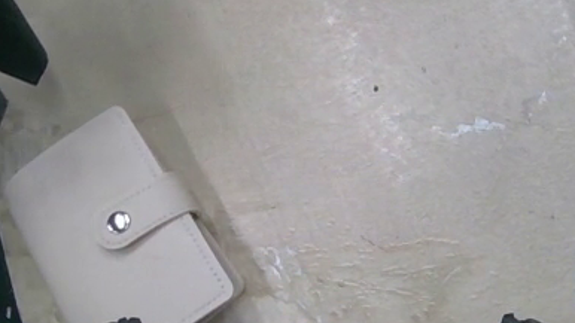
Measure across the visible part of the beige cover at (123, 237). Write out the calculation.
True size: about 7.5 cm
Edge pixels: (47, 285), (190, 196)
Size in pixels = sqrt((190 - 47)^2 + (285 - 196)^2) = 168 px
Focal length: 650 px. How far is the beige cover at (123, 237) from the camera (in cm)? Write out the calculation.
Depth = focal length * true size / size in pixels = 650 * 7.5 / 168 = 29.0 cm
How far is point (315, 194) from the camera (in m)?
0.29
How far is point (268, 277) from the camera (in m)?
0.29
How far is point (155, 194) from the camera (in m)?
0.28
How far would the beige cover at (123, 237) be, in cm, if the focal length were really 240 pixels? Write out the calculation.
Depth = focal length * true size / size in pixels = 240 * 7.5 / 168 = 10.7 cm
